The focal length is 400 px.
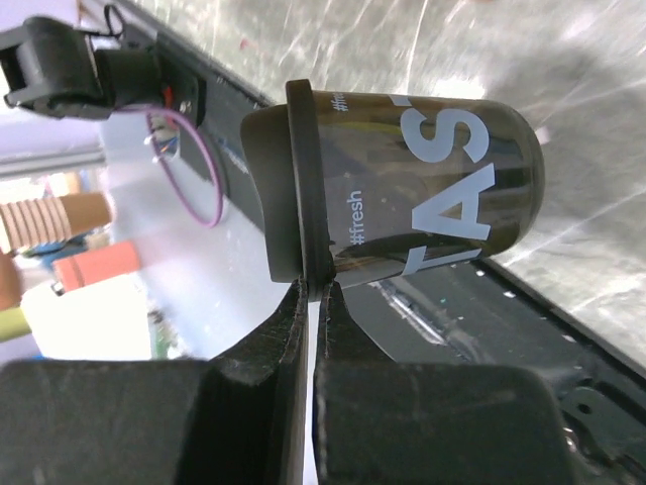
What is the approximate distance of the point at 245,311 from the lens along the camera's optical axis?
0.494m

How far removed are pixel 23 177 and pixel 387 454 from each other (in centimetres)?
89.5

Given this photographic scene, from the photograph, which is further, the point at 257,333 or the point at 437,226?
the point at 437,226

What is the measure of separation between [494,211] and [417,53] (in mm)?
127

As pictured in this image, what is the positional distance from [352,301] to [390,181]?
21.0 centimetres

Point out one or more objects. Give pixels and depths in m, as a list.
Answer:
- takeout coffee (404, 182): 0.139 m

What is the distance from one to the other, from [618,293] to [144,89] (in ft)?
1.562

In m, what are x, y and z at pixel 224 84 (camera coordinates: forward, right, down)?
(0.389, -0.104, -0.153)

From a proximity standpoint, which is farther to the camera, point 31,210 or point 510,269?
point 31,210

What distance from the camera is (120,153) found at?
667 millimetres

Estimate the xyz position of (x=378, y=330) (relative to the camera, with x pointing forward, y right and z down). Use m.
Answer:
(0.322, 0.039, 0.073)

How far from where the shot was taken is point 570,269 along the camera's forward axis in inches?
8.12

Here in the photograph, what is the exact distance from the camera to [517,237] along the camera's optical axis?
169mm

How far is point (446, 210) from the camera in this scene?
0.147 meters

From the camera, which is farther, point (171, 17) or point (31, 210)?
point (31, 210)

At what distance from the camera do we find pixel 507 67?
0.656 ft

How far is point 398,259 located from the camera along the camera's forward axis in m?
0.149

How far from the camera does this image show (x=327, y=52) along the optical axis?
28.3cm
